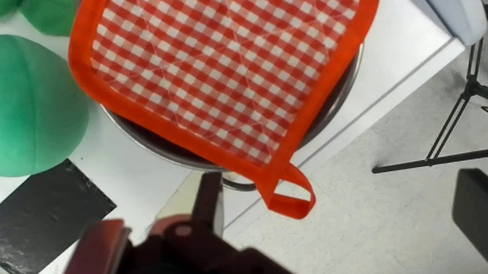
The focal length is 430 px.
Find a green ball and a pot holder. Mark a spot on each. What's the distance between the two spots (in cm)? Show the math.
Green ball: pixel (11, 107), depth ~ 18.6 cm
Pot holder: pixel (235, 42), depth ~ 18.4 cm
Offset across the image ~ 10.2 cm
Depth offset = 18.6 - 18.4 = 0.2 cm
Straight-line distance = sqrt(offset across the image**2 + depth offset**2) = sqrt(10.2**2 + 0.2**2) = 10.2 cm
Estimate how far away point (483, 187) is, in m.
0.142
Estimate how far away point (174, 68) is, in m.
0.185
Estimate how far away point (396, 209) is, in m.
1.302
